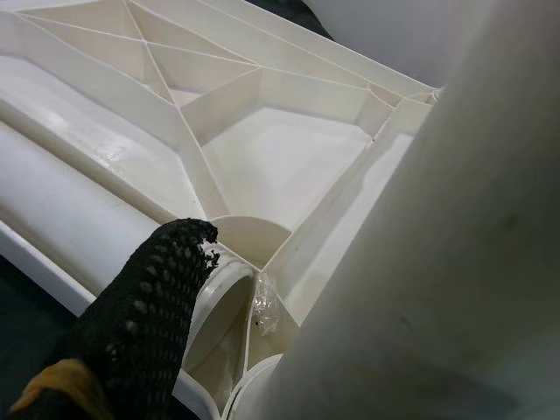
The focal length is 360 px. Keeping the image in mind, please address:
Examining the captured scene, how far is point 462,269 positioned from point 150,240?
63 mm

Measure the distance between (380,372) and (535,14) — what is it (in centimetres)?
6.6

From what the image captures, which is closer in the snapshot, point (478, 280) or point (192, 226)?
point (478, 280)

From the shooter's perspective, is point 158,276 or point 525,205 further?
point 158,276

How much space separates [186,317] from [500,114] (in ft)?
0.237

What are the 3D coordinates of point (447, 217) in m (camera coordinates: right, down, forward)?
(0.029, 0.002, 0.061)

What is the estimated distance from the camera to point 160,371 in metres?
0.066

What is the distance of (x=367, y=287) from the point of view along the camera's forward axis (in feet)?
0.239

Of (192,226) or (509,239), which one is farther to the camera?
(192,226)

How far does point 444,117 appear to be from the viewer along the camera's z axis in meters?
0.065

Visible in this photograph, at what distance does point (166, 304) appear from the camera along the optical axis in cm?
7.0

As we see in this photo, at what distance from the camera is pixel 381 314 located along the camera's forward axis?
6.8 centimetres

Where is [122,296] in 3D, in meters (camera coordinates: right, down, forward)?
(-0.029, 0.016, 0.064)

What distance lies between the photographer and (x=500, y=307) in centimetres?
5.5

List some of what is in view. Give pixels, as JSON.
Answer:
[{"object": "loose white tube", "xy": [70, 210]}]

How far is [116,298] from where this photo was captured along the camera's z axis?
0.063 meters

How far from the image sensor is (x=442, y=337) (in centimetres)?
6.1

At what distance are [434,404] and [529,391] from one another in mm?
16
